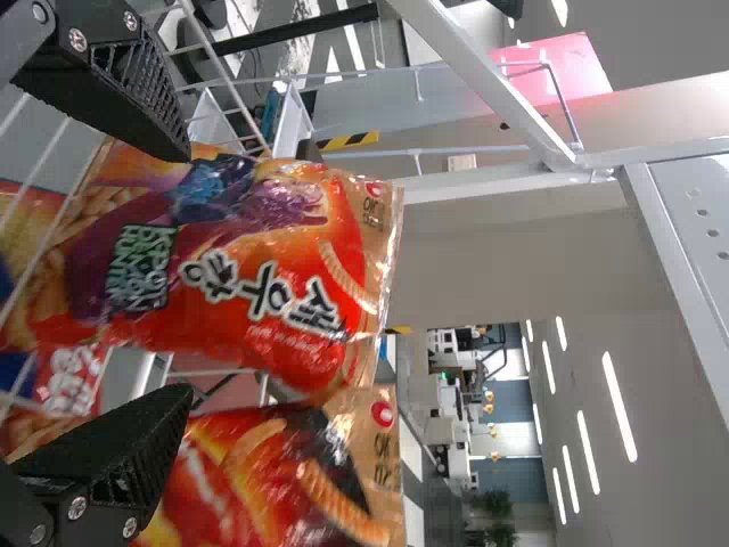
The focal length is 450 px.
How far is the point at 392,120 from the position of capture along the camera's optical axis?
209.2 centimetres

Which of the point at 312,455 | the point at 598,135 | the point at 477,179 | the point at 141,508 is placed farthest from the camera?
the point at 598,135

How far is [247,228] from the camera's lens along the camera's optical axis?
245 millimetres

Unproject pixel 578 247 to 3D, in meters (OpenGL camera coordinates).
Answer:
(0.841, 0.093, -1.805)

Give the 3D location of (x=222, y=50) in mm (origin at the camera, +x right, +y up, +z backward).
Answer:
(-681, 1024, -2066)

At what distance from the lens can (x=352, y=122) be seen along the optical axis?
2.193m

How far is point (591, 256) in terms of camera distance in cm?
184.0

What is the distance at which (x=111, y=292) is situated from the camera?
232 millimetres

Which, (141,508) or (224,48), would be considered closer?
(141,508)

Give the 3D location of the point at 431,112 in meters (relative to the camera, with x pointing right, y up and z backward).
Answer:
(0.278, 0.719, -2.026)

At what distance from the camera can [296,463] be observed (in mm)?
199

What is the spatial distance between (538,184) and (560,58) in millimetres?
2109

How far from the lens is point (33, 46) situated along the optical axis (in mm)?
85

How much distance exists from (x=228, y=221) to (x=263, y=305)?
52 mm

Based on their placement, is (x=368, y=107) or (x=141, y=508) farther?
(x=368, y=107)

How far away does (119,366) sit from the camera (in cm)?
30.3

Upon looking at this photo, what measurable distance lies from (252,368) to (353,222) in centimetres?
10.2

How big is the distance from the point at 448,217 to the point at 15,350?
1.678 meters

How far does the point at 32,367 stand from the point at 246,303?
13.2cm

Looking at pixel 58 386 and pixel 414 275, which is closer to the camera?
pixel 58 386

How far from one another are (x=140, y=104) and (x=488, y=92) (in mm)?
208

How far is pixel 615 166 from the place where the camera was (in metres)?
0.307

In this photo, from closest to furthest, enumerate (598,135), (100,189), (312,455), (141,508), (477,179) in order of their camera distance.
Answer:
(141,508) → (312,455) → (100,189) → (477,179) → (598,135)
